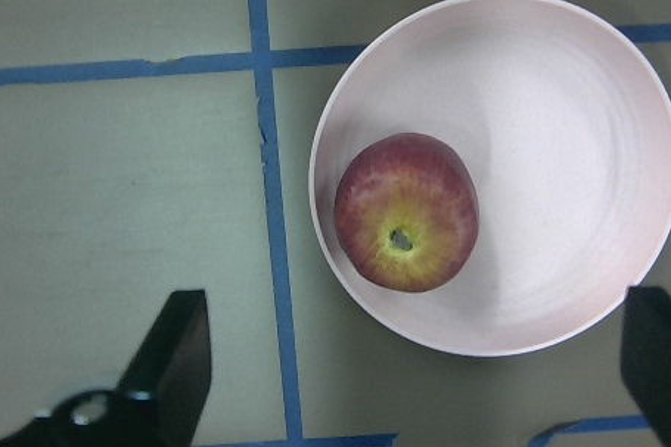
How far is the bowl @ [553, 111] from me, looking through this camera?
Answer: 37.9 cm
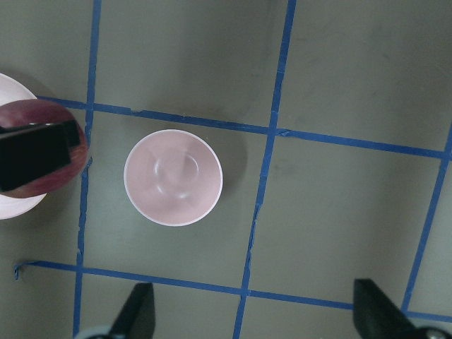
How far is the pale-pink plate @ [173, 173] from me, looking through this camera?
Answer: 44.8 cm
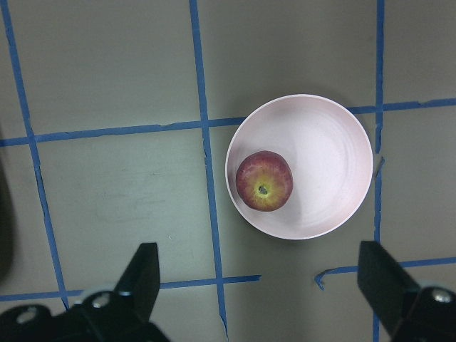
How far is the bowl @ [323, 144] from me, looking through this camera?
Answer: 46.0 cm
